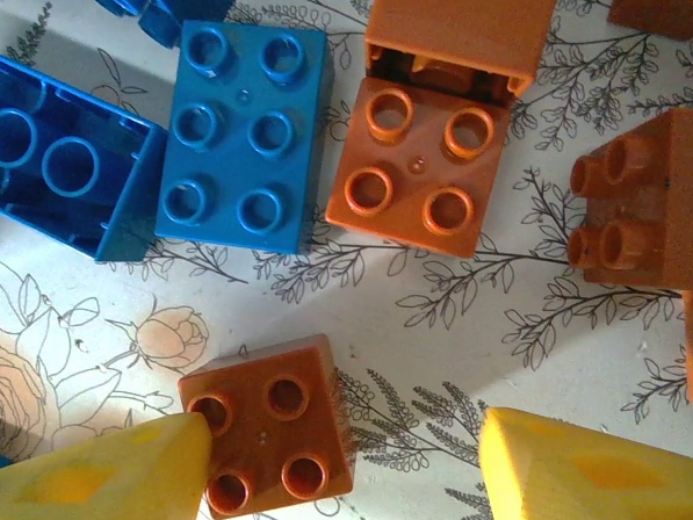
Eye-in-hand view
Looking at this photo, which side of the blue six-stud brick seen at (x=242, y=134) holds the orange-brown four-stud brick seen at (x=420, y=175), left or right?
Right
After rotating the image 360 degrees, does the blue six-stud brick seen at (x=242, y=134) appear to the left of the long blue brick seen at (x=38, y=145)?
No
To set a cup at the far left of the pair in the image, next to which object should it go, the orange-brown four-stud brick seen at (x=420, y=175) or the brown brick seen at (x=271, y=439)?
The brown brick
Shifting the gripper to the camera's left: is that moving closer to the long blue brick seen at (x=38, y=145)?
Yes
